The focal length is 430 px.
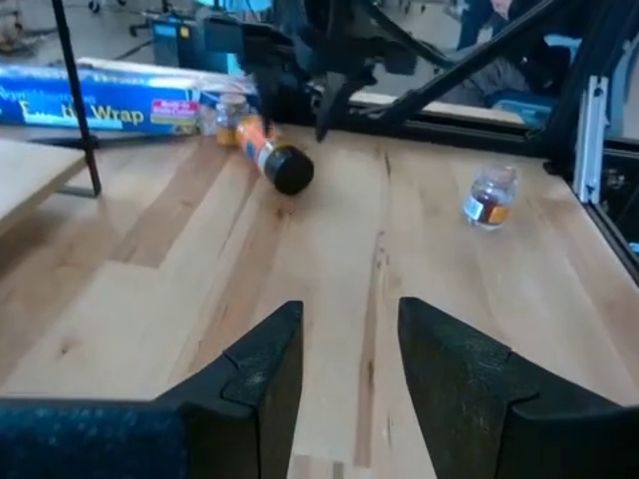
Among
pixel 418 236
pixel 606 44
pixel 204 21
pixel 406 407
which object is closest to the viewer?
pixel 406 407

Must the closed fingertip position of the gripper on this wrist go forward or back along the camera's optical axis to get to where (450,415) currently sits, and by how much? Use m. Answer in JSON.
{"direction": "back", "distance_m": 0.034}

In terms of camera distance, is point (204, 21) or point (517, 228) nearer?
point (204, 21)

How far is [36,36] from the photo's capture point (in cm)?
366.1

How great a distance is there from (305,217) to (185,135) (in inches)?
8.76

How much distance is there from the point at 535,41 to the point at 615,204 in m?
0.252

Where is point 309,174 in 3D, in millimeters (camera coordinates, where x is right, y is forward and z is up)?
(-11, 442, 66)

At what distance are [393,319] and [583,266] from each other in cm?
20.6

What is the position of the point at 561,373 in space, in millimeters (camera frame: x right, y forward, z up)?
(165, 297, -92)

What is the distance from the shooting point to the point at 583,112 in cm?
52.3

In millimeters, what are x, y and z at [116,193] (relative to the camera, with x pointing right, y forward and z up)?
(-201, 418, 45)

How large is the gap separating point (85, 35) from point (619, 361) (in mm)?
4074

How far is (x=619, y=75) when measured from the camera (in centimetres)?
52.8

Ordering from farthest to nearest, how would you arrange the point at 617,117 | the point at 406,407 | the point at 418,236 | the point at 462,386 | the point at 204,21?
the point at 617,117, the point at 418,236, the point at 204,21, the point at 406,407, the point at 462,386

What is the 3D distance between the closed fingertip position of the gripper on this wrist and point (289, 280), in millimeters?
237

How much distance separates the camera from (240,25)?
321mm

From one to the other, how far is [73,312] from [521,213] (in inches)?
16.90

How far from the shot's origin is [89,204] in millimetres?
400

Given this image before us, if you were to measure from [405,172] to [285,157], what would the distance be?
0.164 metres

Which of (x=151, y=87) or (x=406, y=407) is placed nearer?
(x=406, y=407)

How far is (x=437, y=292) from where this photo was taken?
0.350 m

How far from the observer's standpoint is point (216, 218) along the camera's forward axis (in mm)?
402

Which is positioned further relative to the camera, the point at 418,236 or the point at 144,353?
the point at 418,236

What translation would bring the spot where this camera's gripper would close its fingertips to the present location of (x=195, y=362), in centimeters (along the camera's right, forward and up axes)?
(-8.7, 16.3, -5.9)

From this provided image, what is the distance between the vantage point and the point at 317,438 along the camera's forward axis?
241mm

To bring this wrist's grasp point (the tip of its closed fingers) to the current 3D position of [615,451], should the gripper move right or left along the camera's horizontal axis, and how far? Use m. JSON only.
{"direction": "right", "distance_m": 0.020}

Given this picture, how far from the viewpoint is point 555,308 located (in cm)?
35.0
